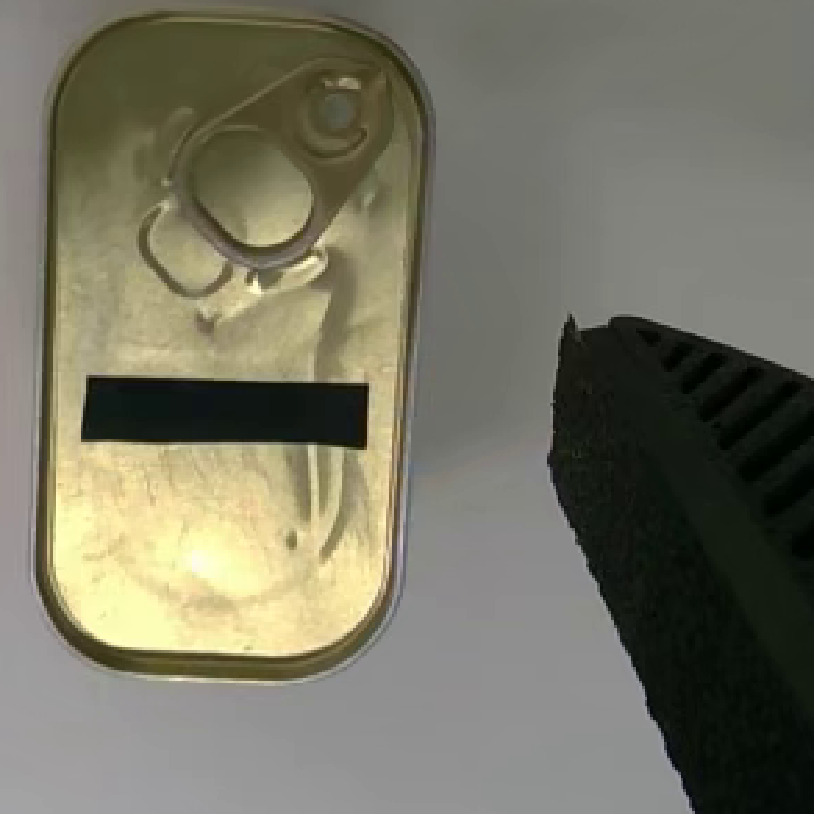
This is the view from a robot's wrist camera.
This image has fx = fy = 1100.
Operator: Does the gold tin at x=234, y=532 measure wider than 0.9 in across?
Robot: yes
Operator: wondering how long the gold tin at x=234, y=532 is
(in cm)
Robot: roughly 9.9 cm
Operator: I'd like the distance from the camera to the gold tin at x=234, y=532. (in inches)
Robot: roughly 6.4 in
